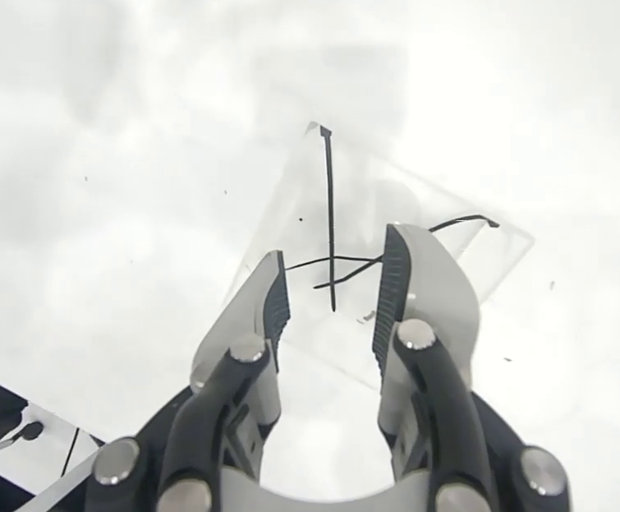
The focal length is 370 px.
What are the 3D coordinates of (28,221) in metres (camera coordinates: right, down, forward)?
(-0.157, -0.019, 0.213)

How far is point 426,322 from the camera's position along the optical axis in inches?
3.44

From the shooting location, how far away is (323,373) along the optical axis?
0.701ft

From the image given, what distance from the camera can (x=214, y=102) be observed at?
16.8cm

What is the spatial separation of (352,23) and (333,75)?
0.066ft

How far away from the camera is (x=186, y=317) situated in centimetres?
21.7

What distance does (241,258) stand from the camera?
196 millimetres

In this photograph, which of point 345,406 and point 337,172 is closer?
point 337,172

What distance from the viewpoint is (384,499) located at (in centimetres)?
6.1

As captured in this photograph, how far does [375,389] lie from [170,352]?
0.416 feet

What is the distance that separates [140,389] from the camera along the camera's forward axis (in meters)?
0.25

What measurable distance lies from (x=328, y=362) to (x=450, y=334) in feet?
0.43

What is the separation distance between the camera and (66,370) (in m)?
0.26

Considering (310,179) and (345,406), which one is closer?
(310,179)

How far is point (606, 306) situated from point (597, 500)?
0.13m

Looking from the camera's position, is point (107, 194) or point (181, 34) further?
point (107, 194)

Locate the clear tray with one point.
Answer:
(278, 209)

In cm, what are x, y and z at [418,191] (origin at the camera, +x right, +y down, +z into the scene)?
(5.0, -3.0, 16.4)
